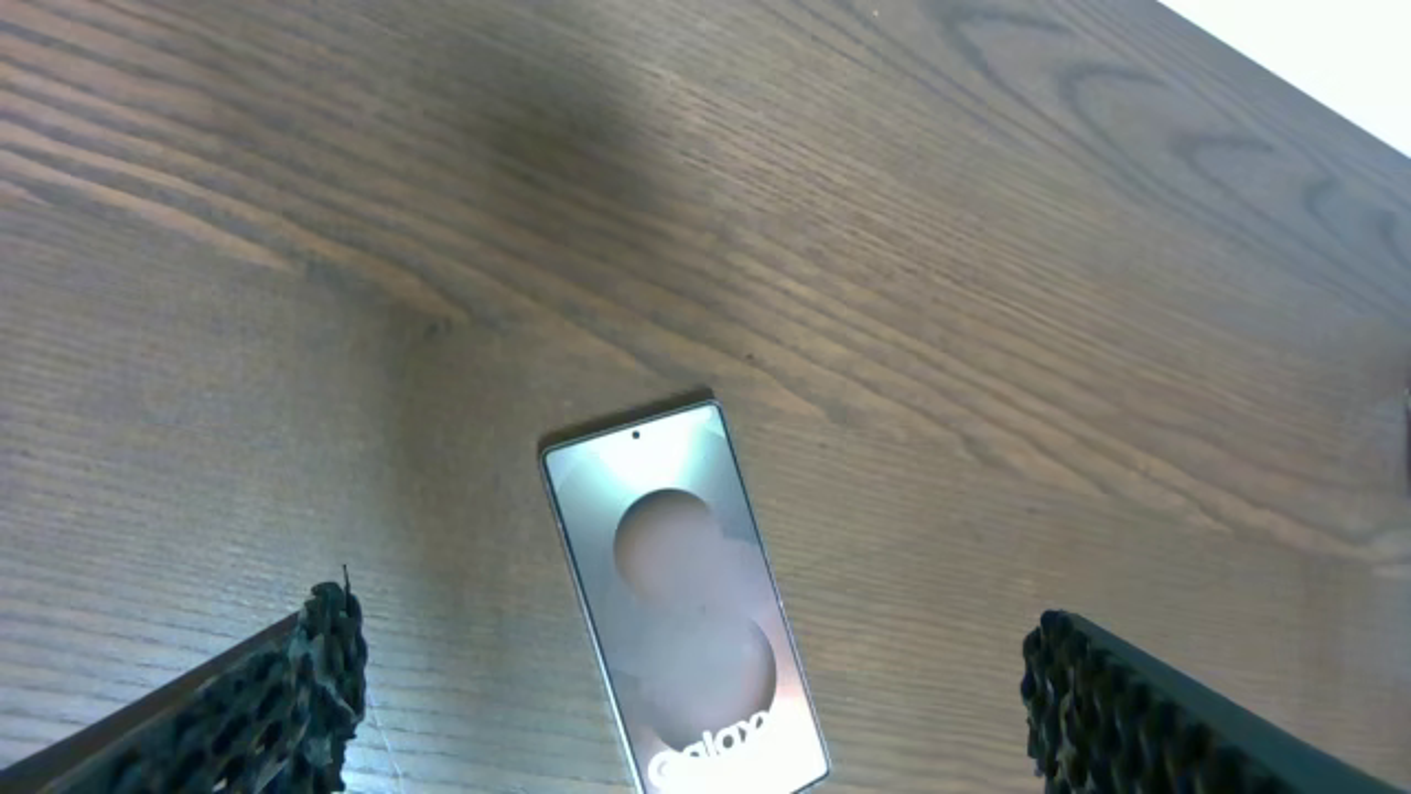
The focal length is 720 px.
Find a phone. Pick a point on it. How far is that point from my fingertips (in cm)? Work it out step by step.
Where the fingertips would meet: at (704, 651), depth ≈ 9.5 cm
Phone: at (669, 561), depth ≈ 28.5 cm
Forward = object depth - fingertip depth = 28.5 - 9.5 = 19.0 cm
Right of the fingertips ≈ -1.6 cm
Down from the fingertips ≈ 3.1 cm
Distance = √(forward² + right² + down²) = √(19.0² + (-1.6)² + 3.1²) = 19.3 cm
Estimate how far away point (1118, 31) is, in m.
0.468
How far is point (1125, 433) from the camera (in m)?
0.409
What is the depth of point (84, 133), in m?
0.237
